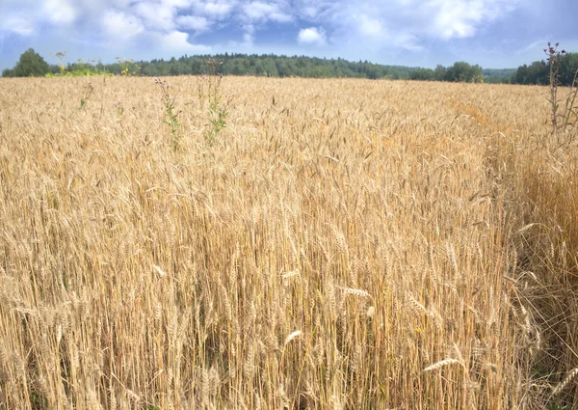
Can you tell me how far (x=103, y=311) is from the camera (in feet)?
6.46

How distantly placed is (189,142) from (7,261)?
2233 mm

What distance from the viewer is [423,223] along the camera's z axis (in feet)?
8.47

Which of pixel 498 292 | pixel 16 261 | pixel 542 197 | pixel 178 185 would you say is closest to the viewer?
pixel 498 292

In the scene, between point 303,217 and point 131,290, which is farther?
point 303,217

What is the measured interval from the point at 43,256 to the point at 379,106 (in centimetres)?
708

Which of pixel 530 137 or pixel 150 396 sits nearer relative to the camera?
pixel 150 396

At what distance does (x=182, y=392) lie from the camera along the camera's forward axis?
1424 mm

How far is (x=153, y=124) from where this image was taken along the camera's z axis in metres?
5.28

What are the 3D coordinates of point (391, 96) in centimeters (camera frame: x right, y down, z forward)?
(290, -305, 1117)

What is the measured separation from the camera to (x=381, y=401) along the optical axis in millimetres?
1581

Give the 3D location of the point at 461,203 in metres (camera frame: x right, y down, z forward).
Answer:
(1.08, -0.01, 2.47)

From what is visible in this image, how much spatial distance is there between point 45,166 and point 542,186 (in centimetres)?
451

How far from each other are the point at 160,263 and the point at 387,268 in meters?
1.30

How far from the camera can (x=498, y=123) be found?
22.2 ft

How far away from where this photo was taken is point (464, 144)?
469 cm

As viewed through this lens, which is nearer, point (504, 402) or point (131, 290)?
point (504, 402)

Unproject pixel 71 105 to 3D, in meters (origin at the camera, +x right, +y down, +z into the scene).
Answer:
(-4.23, -1.93, 7.69)

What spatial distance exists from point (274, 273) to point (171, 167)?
5.17 ft

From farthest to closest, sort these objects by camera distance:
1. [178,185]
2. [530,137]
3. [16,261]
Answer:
[530,137], [178,185], [16,261]

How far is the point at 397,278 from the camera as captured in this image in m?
1.75

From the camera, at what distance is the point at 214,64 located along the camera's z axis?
4457 millimetres

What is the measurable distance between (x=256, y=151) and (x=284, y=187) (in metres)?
1.42
